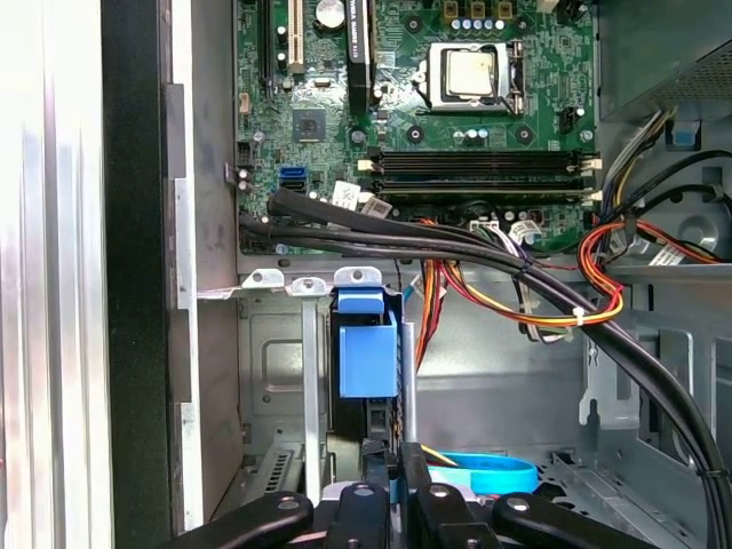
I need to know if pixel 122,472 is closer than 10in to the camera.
yes

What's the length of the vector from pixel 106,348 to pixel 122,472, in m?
That's roughly 0.041m.

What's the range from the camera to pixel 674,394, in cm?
Approximately 20.4cm.

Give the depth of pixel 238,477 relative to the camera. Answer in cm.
Its depth is about 28.3cm.

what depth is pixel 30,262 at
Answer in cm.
It's about 31.3cm away.

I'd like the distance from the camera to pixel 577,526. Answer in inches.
It's 3.7in away.

